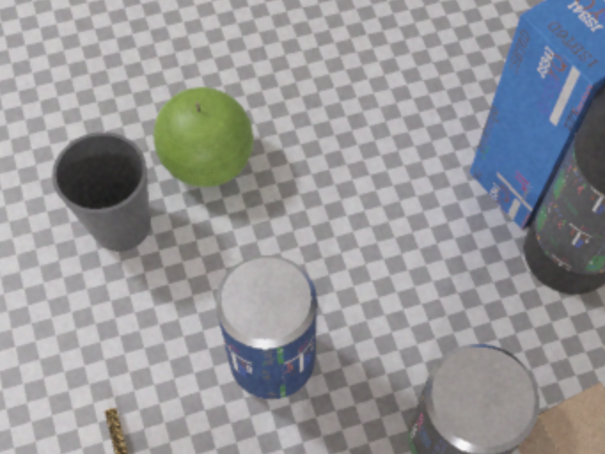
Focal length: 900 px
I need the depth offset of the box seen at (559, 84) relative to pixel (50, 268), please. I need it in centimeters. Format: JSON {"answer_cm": -13}
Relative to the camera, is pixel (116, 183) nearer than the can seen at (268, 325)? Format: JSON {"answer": false}
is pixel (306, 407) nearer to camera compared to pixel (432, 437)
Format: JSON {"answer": false}
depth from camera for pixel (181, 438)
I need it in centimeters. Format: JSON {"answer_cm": 66}
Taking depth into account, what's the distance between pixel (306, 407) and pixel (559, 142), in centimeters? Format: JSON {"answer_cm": 27}
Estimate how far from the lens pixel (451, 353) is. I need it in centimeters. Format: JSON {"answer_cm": 58}
